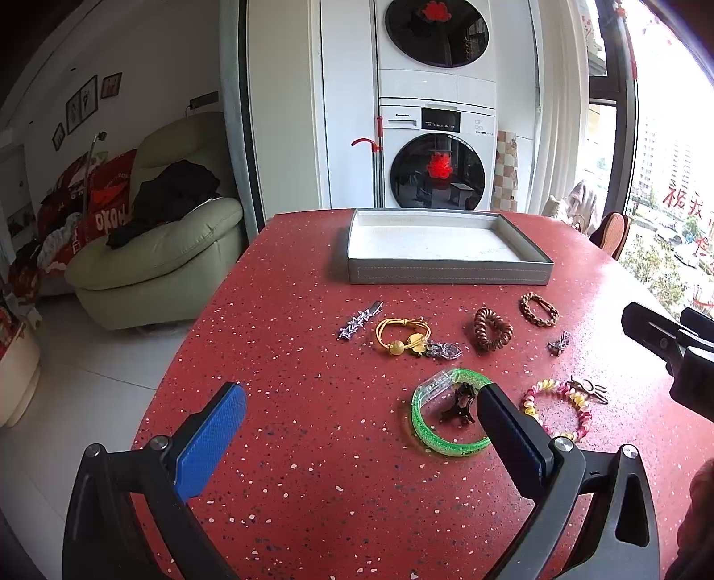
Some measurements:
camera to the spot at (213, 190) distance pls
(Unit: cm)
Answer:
Roughly 114.9 centimeters
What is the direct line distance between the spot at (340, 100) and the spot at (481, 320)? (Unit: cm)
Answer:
Roughly 129.7 centimeters
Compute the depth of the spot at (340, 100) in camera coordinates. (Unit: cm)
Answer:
Roughly 105.6 centimeters
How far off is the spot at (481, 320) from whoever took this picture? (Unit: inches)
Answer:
Roughly 10.3 inches
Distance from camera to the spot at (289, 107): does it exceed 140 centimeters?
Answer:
No
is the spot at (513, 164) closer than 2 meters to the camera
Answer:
Yes
